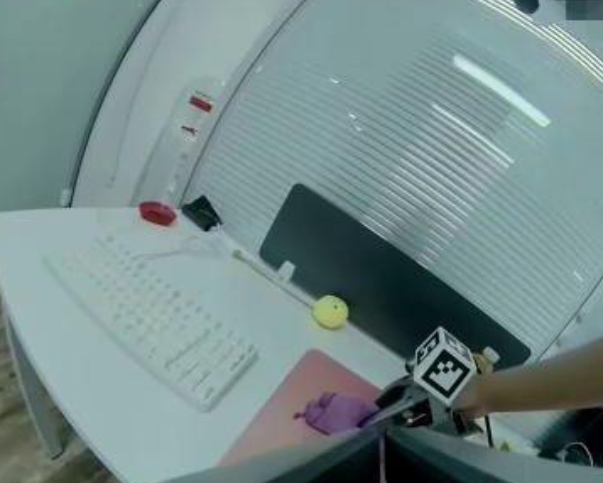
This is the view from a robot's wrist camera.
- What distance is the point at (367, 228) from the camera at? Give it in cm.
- 63.2 centimetres or so.
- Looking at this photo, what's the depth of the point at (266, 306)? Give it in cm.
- It's about 57.0 centimetres away.
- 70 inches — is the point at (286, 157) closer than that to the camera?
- yes
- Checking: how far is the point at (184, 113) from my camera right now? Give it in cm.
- Maybe 194.1 centimetres.
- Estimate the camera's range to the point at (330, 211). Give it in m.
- 0.671 metres or so.
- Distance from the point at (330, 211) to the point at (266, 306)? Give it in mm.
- About 285 millimetres apart.
